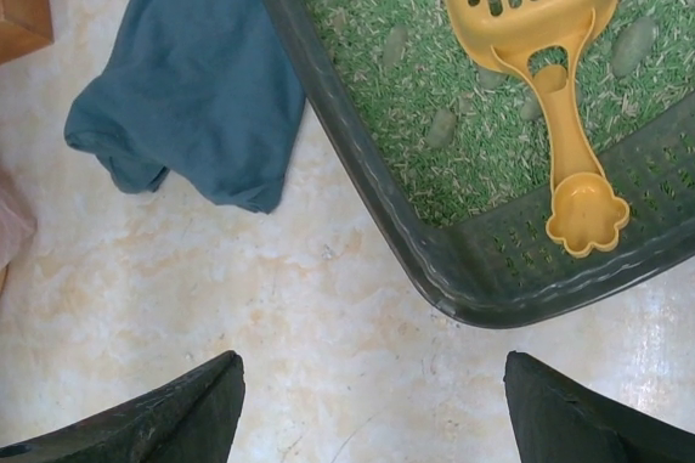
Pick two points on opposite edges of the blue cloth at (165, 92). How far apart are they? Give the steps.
Physical size ≈ 17.6 cm
Opposite edges: (92, 82), (301, 112)
Apparent size = √((301 − 92)² + (112 − 82)²) = 211 px
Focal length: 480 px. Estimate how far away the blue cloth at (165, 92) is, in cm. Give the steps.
Depth = focal length × physical size ÷ apparent size = 480 × 17.6 ÷ 211 = 40.0 cm
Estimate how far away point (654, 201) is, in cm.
25.2
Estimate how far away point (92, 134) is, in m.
0.39
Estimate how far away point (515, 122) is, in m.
0.32
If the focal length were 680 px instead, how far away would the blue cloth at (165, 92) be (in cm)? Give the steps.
Depth = focal length × physical size ÷ apparent size = 680 × 17.6 ÷ 211 = 56.7 cm
